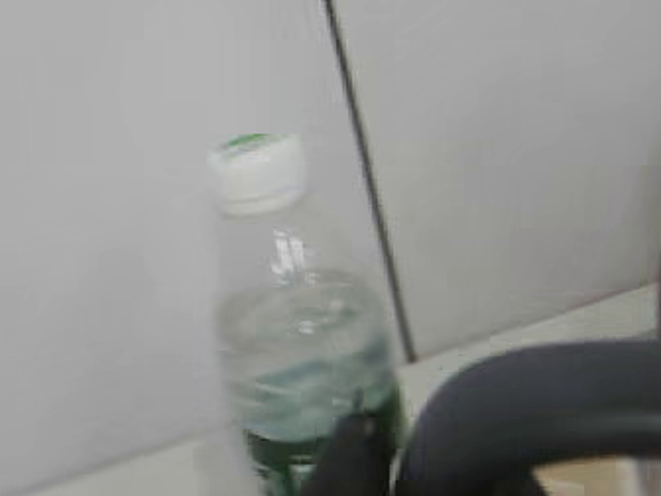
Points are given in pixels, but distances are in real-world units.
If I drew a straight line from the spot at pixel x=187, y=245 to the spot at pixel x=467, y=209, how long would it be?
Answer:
0.129 metres
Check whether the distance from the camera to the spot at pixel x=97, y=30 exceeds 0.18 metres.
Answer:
yep
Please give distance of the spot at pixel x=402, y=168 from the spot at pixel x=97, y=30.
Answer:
0.141 metres
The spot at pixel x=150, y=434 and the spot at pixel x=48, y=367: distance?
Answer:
0.060 metres
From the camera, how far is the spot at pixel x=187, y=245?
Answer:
0.425 metres
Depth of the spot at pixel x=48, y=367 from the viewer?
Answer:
0.438 metres
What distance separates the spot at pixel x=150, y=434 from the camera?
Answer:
0.467 metres
